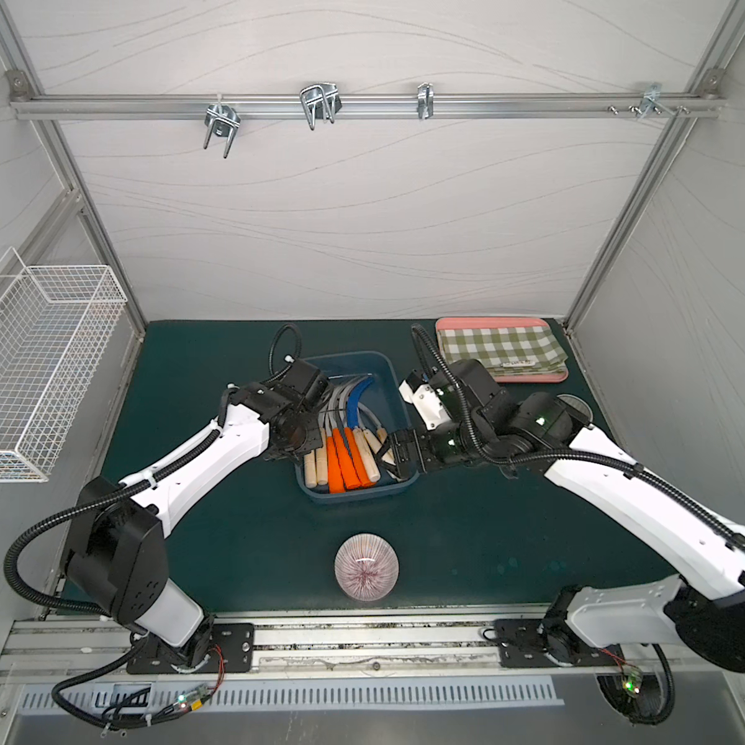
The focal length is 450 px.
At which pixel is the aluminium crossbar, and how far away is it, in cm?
(676, 103), 81.2 cm
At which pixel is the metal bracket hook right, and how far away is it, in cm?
(651, 97), 78.0 cm
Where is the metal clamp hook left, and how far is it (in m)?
(221, 118), 0.811 m
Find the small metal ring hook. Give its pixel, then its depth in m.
(426, 105), 0.792 m
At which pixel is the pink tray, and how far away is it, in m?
(444, 325), 1.248 m
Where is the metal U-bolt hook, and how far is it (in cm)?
(319, 101), 78.4 cm
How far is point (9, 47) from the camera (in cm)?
74.5
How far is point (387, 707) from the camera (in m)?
0.707
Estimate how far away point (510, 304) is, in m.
1.231
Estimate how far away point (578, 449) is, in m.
0.471
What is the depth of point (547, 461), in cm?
47.6
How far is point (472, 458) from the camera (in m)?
0.585
